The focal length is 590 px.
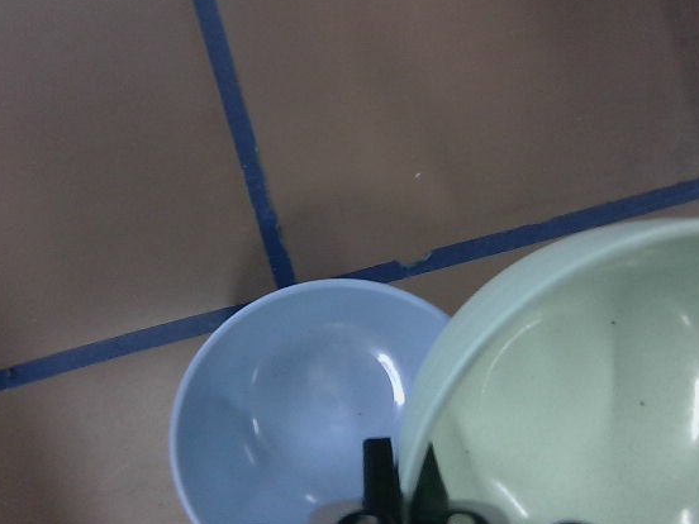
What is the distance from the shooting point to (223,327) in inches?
8.97

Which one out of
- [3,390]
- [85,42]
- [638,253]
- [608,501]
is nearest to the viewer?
[638,253]

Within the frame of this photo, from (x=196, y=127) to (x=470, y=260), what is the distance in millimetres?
142

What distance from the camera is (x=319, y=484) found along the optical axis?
0.888 ft

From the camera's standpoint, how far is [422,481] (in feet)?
0.436

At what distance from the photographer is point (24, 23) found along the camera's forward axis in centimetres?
26.2

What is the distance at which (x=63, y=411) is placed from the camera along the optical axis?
0.287m

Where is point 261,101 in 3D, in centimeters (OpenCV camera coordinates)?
(-4.0, -7.3, 27.0)

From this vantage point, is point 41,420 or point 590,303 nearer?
point 590,303

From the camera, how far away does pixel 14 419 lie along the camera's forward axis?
0.287 m

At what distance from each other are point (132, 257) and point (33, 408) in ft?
0.295

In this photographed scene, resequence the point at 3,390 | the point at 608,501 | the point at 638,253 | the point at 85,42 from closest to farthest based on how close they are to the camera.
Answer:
the point at 638,253 < the point at 608,501 < the point at 85,42 < the point at 3,390

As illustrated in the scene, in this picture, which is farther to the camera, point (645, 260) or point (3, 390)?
point (3, 390)

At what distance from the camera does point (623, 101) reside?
27.5cm

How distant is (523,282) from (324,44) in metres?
0.166

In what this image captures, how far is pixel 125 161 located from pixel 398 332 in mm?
147

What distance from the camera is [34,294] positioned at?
0.915 ft

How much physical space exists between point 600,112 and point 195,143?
189 millimetres

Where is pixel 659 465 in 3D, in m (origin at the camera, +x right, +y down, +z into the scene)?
(0.093, 0.061, 0.176)

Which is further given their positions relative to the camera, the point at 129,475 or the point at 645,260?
the point at 129,475

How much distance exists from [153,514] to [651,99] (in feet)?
1.034

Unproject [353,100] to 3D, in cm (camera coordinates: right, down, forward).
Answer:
(0.2, -7.4, 27.1)

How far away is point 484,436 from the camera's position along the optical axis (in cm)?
17.9
